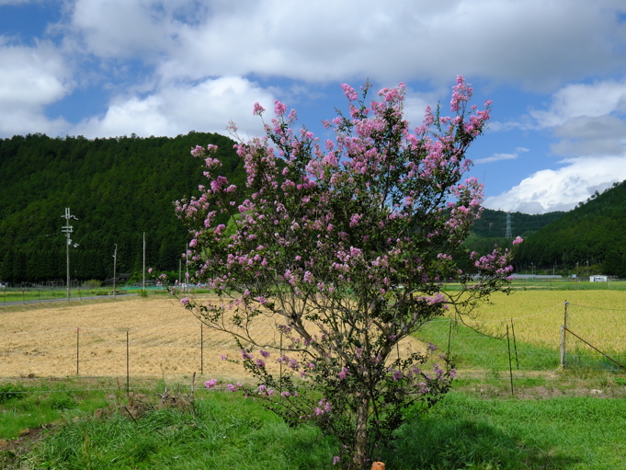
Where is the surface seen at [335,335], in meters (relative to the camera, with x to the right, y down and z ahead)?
(0.29, 1.22, 6.28)

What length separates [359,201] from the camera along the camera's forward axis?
19.9 feet

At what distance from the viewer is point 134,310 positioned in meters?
46.8

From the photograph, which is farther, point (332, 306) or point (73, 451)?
point (73, 451)

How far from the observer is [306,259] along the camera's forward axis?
6432 millimetres

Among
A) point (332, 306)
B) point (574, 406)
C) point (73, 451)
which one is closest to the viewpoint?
point (332, 306)

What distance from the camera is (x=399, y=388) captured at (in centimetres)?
623

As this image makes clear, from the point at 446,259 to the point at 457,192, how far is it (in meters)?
0.91

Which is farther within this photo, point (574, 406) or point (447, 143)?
point (574, 406)

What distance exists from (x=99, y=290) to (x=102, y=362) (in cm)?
6517

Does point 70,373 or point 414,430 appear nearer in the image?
point 414,430

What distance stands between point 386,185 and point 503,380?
8544 millimetres

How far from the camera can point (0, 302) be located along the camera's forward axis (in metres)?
50.9

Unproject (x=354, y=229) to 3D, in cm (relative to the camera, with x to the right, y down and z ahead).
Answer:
(50, -6, 618)

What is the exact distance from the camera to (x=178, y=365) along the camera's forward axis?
16.1 metres

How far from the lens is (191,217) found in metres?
6.70

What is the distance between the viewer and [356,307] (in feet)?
20.7

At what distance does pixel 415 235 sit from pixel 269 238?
1.79 metres

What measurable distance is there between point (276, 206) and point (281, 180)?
1.07 ft

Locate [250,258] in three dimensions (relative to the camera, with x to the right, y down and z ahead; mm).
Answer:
(-731, 289, 6257)

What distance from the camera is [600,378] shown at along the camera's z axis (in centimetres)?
1260

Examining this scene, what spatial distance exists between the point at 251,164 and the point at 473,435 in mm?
5282

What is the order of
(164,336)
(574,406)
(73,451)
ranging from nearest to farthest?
(73,451) → (574,406) → (164,336)
